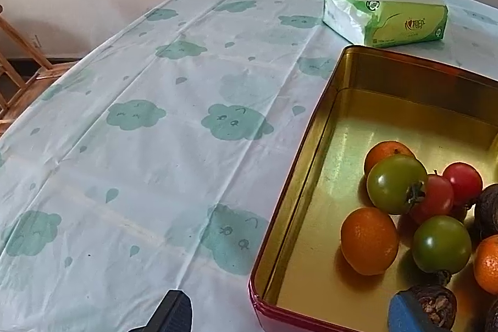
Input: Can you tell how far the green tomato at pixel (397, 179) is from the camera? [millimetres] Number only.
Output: 182
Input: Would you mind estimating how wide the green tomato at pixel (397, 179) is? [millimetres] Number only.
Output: 31
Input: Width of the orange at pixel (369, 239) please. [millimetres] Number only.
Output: 33
